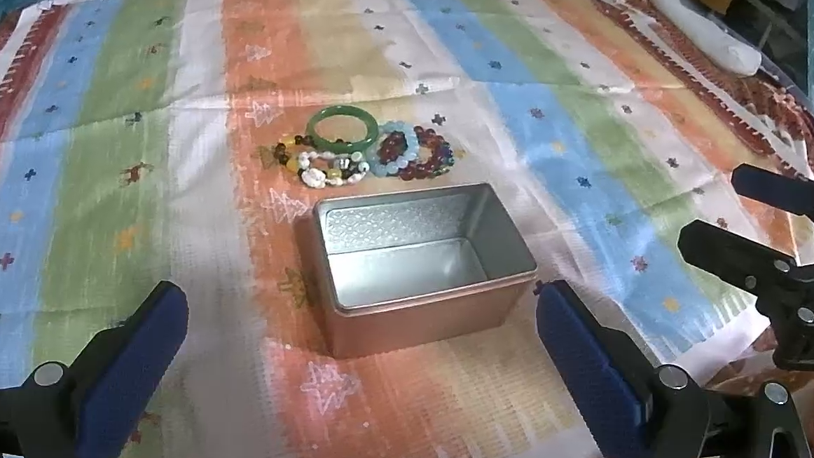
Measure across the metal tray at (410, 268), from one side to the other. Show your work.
Actual size ≈ 11.1 cm
Opposite edges: (413, 191), (437, 339)
Size in the image = √((437 − 413)² + (339 − 191)²) = 150 px
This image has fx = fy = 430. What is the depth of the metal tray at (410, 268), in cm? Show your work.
Depth = focal length × actual size ÷ size in the image = 430 × 11.1 ÷ 150 = 31.8 cm
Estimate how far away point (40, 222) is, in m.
0.320
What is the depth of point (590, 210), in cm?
40.9
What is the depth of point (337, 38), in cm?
59.9
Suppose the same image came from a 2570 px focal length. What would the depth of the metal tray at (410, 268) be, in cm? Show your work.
Depth = focal length × actual size ÷ size in the image = 2570 × 11.1 ÷ 150 = 190.2 cm
